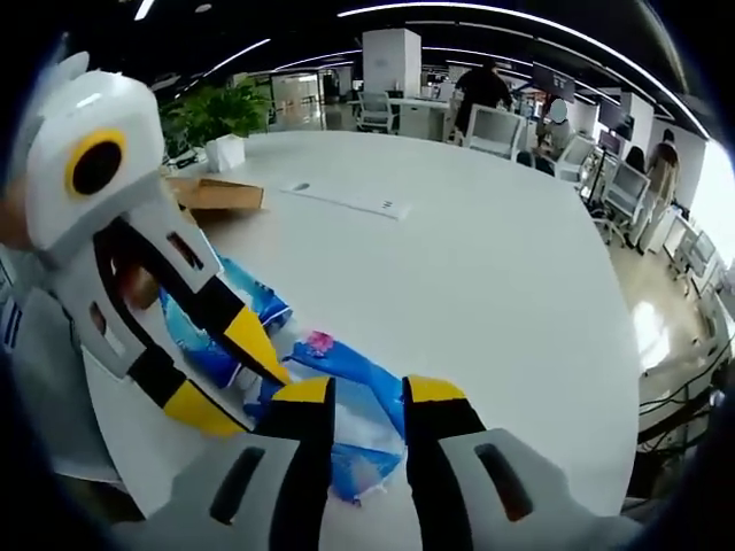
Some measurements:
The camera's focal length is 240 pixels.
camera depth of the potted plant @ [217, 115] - 54.4 cm
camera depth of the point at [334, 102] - 503.7 cm
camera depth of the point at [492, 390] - 18.7 cm
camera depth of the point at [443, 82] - 400.5 cm
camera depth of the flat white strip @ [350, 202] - 44.3 cm
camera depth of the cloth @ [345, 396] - 14.4 cm
